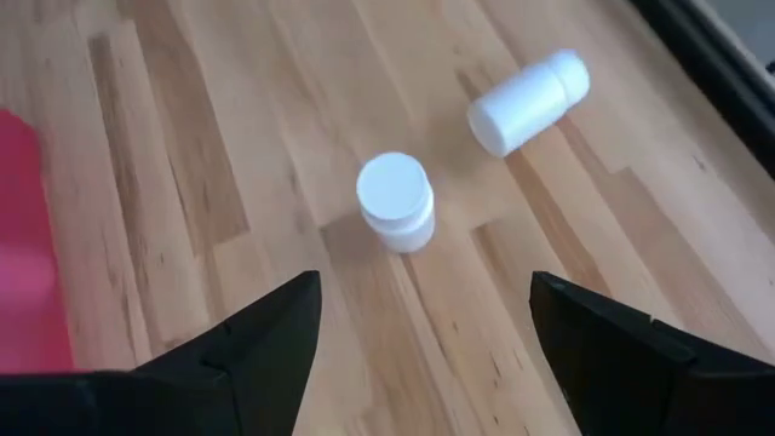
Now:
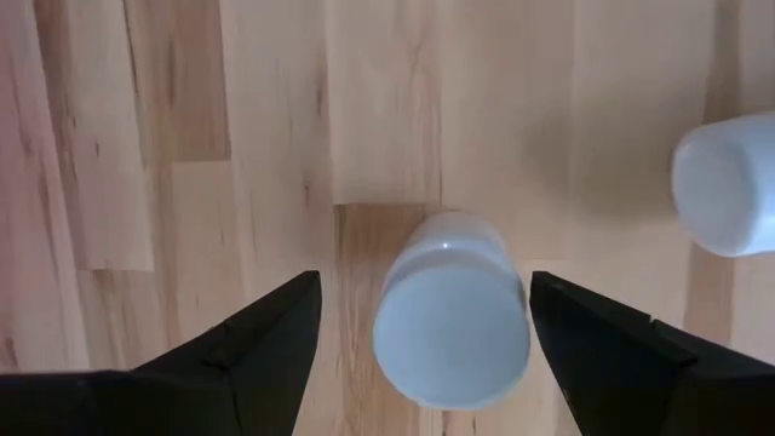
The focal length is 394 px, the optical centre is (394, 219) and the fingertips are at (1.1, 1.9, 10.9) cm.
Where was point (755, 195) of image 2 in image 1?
[497, 127]
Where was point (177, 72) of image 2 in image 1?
[209, 194]
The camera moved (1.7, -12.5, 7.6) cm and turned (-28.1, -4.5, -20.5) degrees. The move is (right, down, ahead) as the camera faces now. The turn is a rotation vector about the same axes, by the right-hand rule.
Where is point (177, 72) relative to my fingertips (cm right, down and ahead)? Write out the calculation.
Match in image 1: (209, 194)
Lens distortion: small
Without the rotation = (209, 194) rotated by (28.1, 4.5, 20.5) degrees = (273, -91)
Shift in y = -91 - 72 = -163 px
Pixels from centre = -91 - 219 = -310 px
Depth = (focal length * move down - pixels from centre * move ahead) / shift = (394 * (-12.5) - (-310) * 7.6) / (-163) = (-4925 - (-2356)) / (-163) = -2569 / (-163) = 15.8 cm
Right of the camera ~ -8.9 cm
Down from the camera ~ -5.9 cm
From the fingertips = (right, down, depth) - fingertips = (-8.9, -5.9, 15.8) - (1.1, 1.9, 10.9) = (-10.0, -7.8, 4.9) cm
Between the fingers? no
